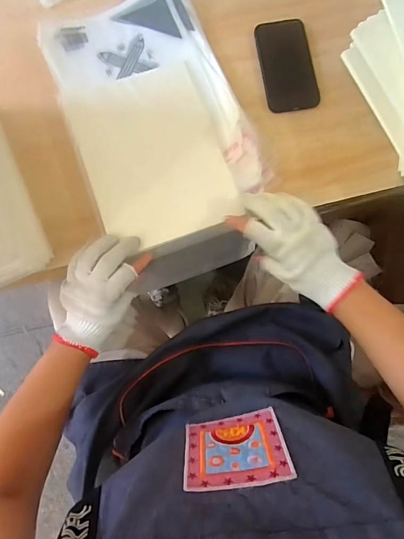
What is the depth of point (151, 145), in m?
0.503
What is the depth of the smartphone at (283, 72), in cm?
55.2
